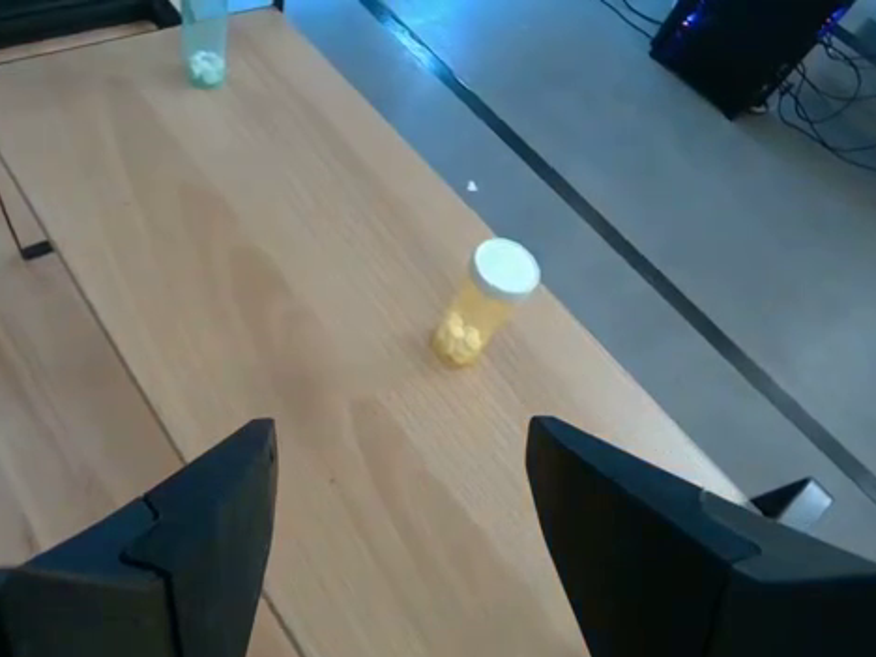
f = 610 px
Question: Tool tip moves 3.9 in along its heading. Still short of the yellow bottle afterwards? (Y/N)
Answer: Y

Question: Does aligning the hand with the yellow bottle involve moving right? (Y/N)
Answer: Y

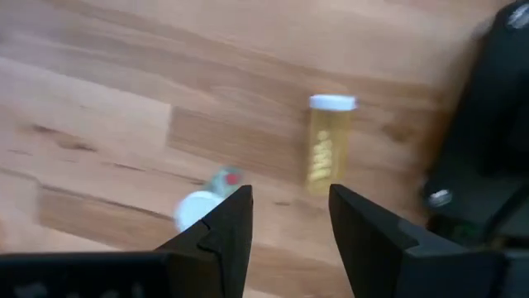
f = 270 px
Question: Tool tip moves 6.6 in along its heading. Still short of the yellow-bodied bottle afterwards? (Y/N)
Answer: N

Question: Does aligning the hand with the yellow-bodied bottle involve moving right? (Y/N)
Answer: Y

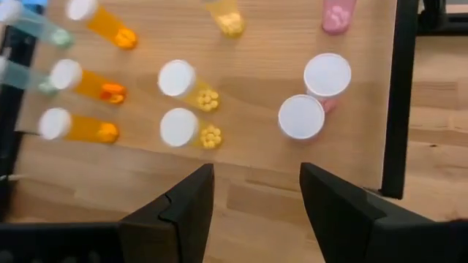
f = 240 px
Question: Tool tip moves 1.2 in along its heading. Still short of the pink bottles at <314, 95> afterwards? (Y/N)
Answer: Y

Question: Does aligning the hand with the pink bottles at <314, 95> involve moving right? (Y/N)
Answer: Y

